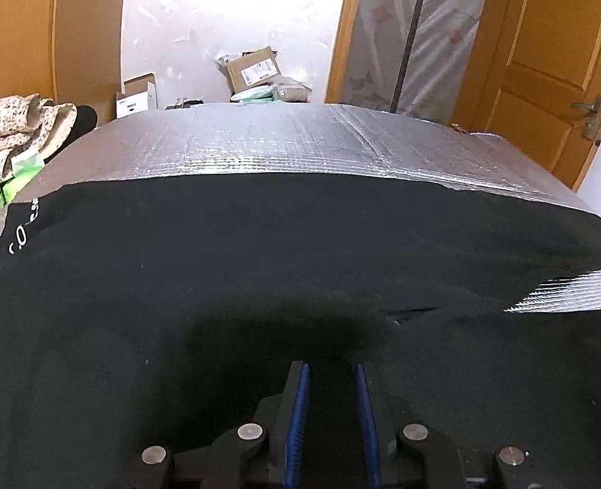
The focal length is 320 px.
(1) In this picture, how far from the camera is the black garment at pixel <235, 296>?
Solution: 16.4cm
(2) What's the camera's distance to pixel <125, 423>?
Solution: 10.4cm
(3) What depth does the camera see the silver-covered bench at pixel <287, 146> at?
Solution: 36.2cm
(4) What depth does the camera see pixel <292, 84> at?
Solution: 114.7cm
(5) Which of pixel <346, 479> and pixel <533, 76> is at the front, depth-wise?
Solution: Pixel <346, 479>
